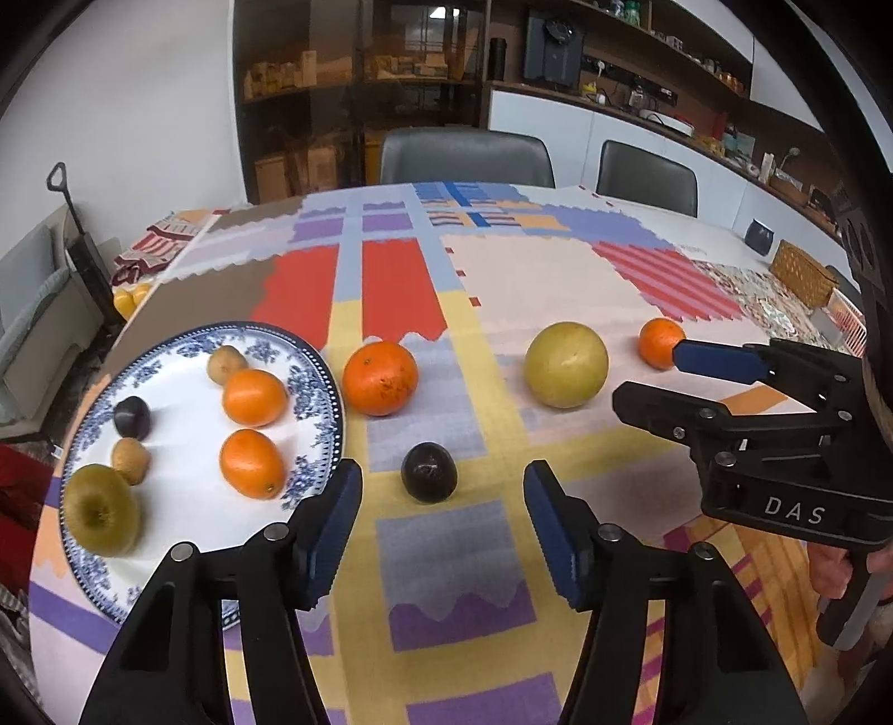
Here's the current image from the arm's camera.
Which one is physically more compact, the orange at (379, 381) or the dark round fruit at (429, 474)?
The dark round fruit.
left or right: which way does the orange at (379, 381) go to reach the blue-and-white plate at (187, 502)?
Left.
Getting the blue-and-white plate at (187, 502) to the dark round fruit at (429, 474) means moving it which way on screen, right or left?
Right.
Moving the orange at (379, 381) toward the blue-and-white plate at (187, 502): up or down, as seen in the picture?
Down.
